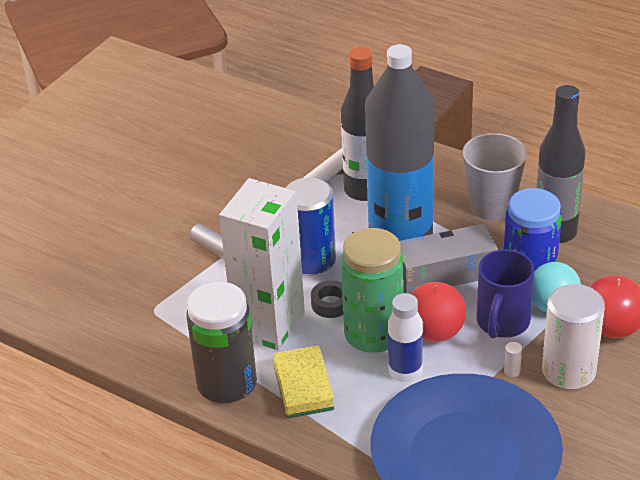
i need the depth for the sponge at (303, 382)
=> 1.70 m.
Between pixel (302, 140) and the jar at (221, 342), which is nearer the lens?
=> The jar at (221, 342).
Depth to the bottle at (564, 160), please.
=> 1.81 m.
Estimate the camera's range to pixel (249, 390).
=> 1.71 m.
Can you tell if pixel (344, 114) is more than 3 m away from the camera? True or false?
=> False.
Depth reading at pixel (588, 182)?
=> 3.47 m.
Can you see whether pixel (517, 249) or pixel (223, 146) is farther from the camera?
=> Pixel (223, 146).
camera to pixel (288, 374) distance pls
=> 1.71 m.
